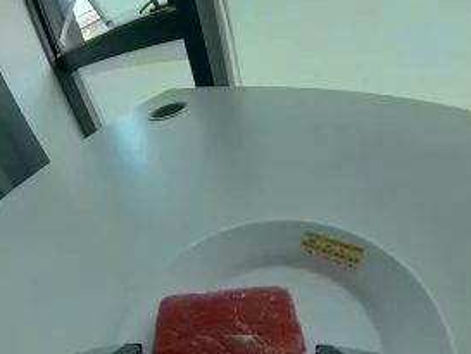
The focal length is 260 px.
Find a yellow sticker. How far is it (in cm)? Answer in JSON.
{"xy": [332, 251], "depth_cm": 14.1}
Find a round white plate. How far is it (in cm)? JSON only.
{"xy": [428, 309], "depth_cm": 10.3}
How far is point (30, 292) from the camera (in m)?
0.176
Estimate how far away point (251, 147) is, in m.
0.264
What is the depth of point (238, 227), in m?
0.164
